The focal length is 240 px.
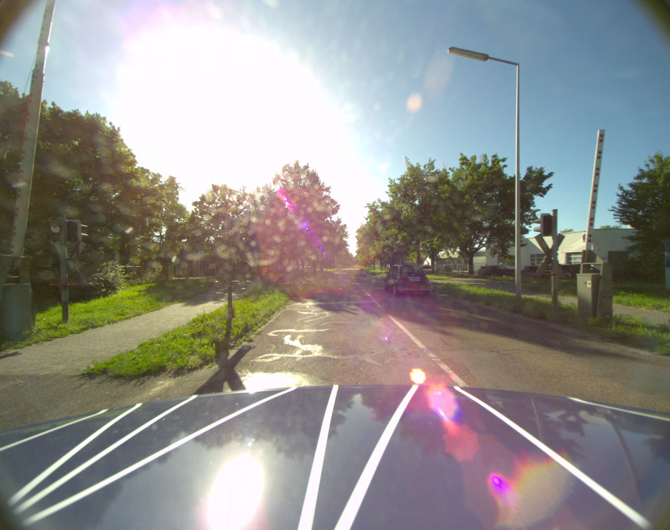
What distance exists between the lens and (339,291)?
557 inches

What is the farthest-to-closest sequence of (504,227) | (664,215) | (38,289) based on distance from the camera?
(504,227)
(664,215)
(38,289)

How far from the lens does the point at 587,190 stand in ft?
18.6

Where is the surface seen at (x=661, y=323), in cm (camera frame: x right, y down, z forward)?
(820, 142, 593)

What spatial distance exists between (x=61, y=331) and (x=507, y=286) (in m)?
19.4

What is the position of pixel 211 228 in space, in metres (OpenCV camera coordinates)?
(-15.66, -4.93, 29.50)

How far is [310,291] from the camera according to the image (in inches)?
601

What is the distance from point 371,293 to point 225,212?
929 inches

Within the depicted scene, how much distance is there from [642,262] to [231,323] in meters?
24.4

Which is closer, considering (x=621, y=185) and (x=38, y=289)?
(x=38, y=289)

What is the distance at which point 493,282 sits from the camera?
16.8 meters

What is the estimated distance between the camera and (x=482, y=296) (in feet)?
32.3

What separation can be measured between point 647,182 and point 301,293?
1013 inches

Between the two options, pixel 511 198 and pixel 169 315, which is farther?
pixel 511 198

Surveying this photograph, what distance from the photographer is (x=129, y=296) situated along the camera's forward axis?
1162 cm

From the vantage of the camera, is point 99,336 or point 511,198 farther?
point 511,198

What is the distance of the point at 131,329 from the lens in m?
6.43

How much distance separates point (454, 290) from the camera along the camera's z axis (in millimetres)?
11925

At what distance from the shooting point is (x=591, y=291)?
5284 millimetres

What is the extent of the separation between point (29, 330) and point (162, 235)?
1356 inches

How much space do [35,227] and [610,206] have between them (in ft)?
128

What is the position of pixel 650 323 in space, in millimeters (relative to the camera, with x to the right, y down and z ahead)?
(7870, 1401, 5898)

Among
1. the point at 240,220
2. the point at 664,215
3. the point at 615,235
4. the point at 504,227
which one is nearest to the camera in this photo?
the point at 664,215
